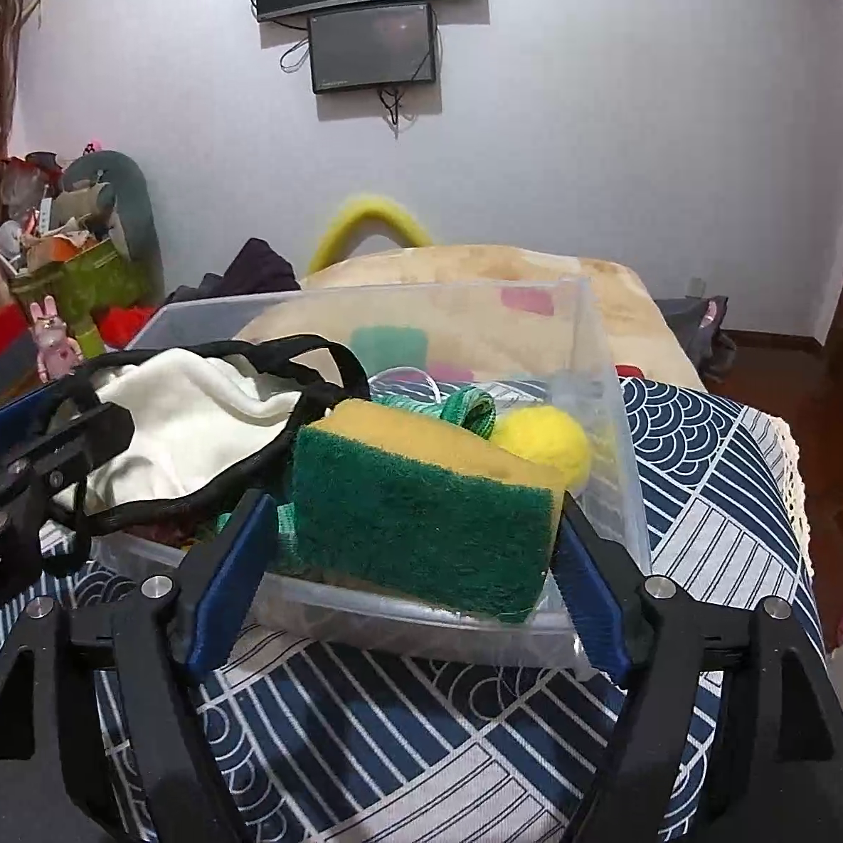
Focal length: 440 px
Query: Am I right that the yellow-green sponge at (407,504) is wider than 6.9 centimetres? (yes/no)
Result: no
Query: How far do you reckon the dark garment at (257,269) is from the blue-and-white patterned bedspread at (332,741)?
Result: 81.7 centimetres
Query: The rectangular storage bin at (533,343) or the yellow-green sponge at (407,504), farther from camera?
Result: the rectangular storage bin
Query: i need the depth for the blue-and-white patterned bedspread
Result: 12.3 centimetres
